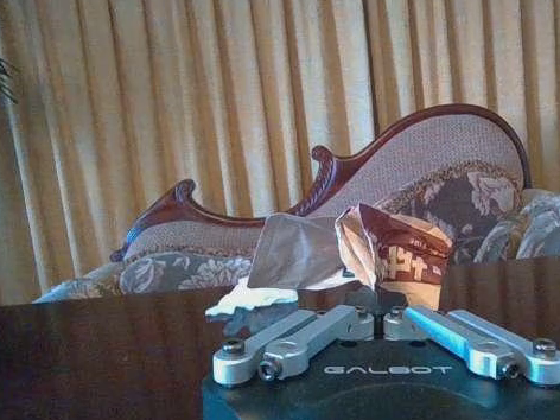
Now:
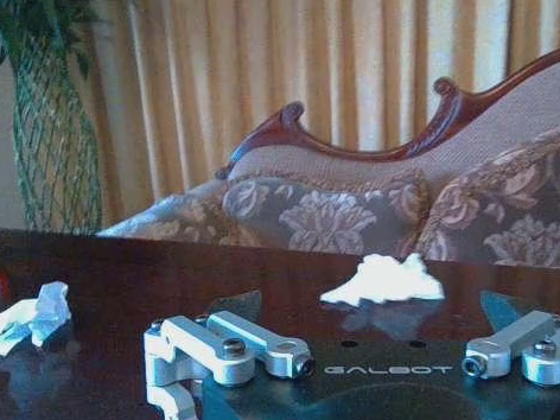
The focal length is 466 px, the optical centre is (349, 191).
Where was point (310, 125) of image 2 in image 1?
[203, 199]
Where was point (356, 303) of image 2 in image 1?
[233, 312]
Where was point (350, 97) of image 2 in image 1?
[240, 171]
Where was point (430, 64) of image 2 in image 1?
[309, 136]
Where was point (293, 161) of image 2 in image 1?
[188, 235]
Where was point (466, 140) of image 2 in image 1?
[345, 197]
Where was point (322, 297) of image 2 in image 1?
[205, 313]
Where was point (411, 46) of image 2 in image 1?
[291, 121]
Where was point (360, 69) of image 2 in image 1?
[246, 145]
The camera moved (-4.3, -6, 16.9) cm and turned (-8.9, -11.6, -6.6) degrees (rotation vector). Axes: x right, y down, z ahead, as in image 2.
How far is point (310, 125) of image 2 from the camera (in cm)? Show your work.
Match in image 1: (203, 199)
Lens distortion: small
Corrected for the turn = (203, 199) rotated by (8.9, 11.6, 6.6) degrees = (305, 116)
Disparity in y = 116 - 125 = -9 px, too small to triangulate
Depth by eye ~ 231.1 cm
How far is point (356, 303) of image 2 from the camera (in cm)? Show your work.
Match in image 1: (233, 312)
Lens distortion: small
Corrected for the turn = (233, 312) rotated by (8.9, 11.6, 6.6) degrees = (323, 227)
Disparity in y = 227 - 303 = -76 px
Pixels from centre = 227 - 191 = 36 px
Depth = (focal length * move down - pixels from centre * move ahead) / disparity = (466 * (-6) - 36 * 16.9) / (-76) = (-2796 - 608.4) / (-76) = -3404.4 / (-76) = 44.8 cm
